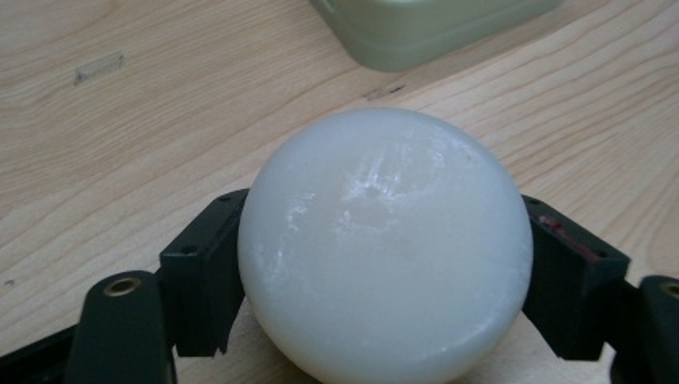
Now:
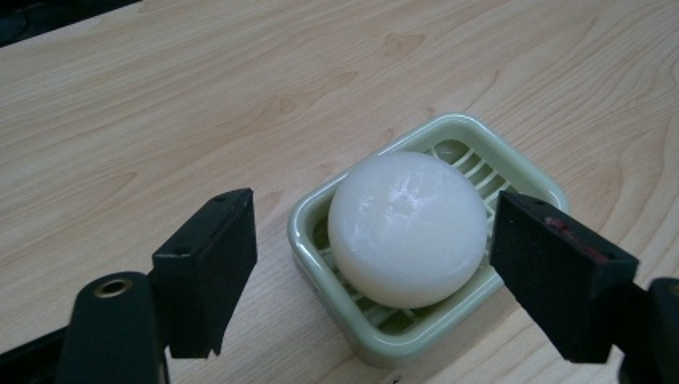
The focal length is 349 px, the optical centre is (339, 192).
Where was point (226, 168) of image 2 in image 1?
out of view
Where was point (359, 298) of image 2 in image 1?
out of view
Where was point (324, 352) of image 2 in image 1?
[325, 64]
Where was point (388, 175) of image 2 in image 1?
moved
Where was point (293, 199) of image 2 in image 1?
out of view
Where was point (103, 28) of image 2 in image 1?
out of view
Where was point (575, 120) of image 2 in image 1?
out of view
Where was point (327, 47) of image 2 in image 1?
out of view
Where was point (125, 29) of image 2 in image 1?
out of view
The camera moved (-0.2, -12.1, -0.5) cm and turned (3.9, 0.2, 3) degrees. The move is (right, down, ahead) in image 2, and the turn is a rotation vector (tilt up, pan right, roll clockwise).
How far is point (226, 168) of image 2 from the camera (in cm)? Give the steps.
Same point in image 1: out of view, so can't triangulate
Depth: about 21.3 cm
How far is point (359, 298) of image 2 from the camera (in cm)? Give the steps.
Same point in image 1: out of view, so can't triangulate
Depth: about 15.0 cm
